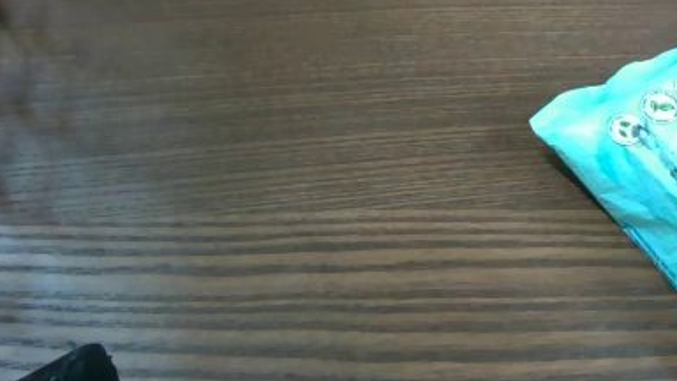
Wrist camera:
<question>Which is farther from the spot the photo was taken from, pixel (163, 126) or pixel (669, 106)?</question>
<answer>Pixel (163, 126)</answer>
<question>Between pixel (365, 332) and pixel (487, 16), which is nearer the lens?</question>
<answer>Pixel (365, 332)</answer>
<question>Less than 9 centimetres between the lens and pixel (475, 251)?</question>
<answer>No</answer>
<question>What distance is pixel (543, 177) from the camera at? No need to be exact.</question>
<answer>22 centimetres</answer>
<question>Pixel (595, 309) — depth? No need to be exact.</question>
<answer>19 centimetres</answer>
